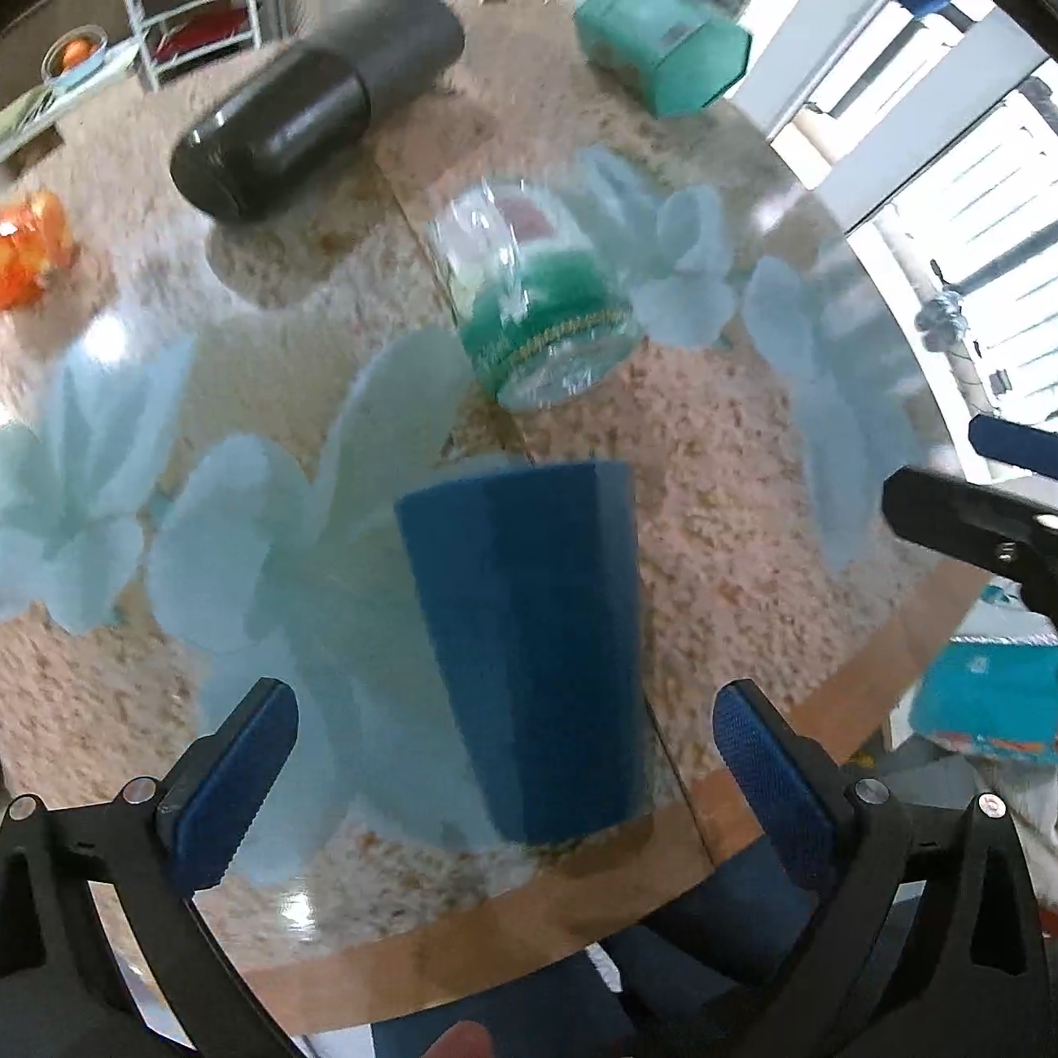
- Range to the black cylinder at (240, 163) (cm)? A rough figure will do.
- 15 centimeters
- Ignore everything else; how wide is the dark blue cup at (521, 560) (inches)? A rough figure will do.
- 2 inches
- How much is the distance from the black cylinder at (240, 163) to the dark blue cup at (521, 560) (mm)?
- 209 millimeters
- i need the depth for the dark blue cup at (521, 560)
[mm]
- 126 millimeters
